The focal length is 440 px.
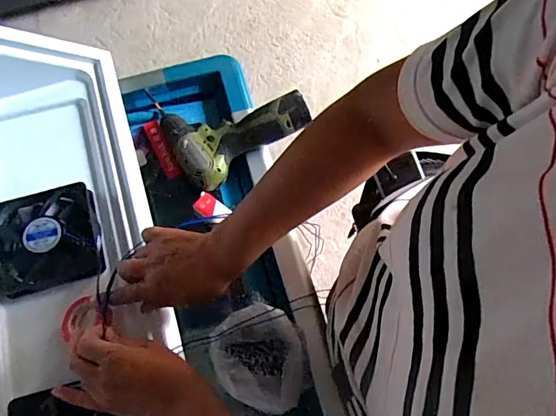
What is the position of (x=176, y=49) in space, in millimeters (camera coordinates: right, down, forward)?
(-402, -627, 1732)

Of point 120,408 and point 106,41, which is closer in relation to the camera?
point 120,408

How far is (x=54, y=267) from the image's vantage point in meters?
0.54

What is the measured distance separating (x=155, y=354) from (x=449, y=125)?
361mm

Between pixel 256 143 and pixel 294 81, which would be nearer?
pixel 256 143

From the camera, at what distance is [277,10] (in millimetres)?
1766

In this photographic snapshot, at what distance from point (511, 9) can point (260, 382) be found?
426mm

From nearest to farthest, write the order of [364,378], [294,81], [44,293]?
[364,378] → [44,293] → [294,81]

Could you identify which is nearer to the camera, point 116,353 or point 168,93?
point 116,353

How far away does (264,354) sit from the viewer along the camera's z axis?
0.51 metres

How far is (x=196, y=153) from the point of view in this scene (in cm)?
60.0

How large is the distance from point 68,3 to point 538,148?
1.97 m

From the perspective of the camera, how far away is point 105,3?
1.75 meters

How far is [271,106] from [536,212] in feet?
1.44

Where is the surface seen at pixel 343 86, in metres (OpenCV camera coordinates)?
(0.251, -0.463, 1.674)

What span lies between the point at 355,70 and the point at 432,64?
1.45 meters

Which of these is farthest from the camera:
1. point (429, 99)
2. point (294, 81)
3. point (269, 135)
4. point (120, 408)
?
point (294, 81)

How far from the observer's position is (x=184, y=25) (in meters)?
1.72

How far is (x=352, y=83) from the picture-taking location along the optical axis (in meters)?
1.69

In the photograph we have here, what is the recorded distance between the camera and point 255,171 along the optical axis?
63.7 cm

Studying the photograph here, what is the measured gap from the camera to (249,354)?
1.680ft

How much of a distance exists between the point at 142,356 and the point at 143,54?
1.57m

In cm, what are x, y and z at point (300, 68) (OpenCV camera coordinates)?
(8.6, -53.8, 168.4)
